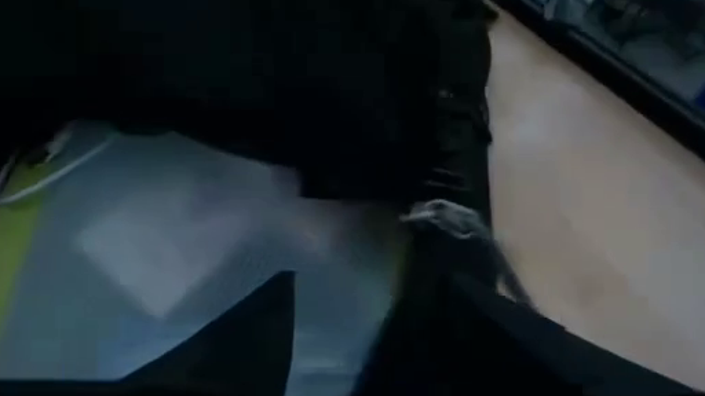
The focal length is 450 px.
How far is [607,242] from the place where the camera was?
302mm

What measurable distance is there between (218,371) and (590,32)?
1.562 feet

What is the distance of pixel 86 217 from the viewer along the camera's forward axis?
0.250 meters

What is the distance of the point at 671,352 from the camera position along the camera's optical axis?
0.840 feet

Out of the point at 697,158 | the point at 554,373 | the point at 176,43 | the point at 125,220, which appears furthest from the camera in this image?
the point at 697,158

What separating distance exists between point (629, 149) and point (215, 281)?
12.74 inches

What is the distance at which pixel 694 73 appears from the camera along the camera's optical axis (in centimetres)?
208.2

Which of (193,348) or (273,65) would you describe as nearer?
(193,348)

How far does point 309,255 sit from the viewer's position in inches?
10.12

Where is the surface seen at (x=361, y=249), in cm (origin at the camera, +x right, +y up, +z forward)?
(0.5, -3.0, 26.2)

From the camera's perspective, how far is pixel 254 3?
20.2 cm

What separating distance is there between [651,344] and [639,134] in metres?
0.185

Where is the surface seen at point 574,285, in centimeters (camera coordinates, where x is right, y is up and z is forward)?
(13.5, -5.4, 28.0)

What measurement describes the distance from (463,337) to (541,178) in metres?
0.273

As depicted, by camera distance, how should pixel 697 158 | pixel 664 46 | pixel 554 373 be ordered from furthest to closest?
pixel 664 46
pixel 697 158
pixel 554 373

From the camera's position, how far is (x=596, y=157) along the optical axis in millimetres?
352

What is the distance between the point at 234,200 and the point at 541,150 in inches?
9.24

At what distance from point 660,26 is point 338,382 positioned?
261.9cm

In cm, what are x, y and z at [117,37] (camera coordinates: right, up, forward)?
(-10.2, 6.9, 18.8)

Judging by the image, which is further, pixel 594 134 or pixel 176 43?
pixel 594 134

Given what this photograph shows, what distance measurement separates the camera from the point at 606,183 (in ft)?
1.099

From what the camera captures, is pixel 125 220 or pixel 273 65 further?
pixel 125 220

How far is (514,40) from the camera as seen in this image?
1.479ft
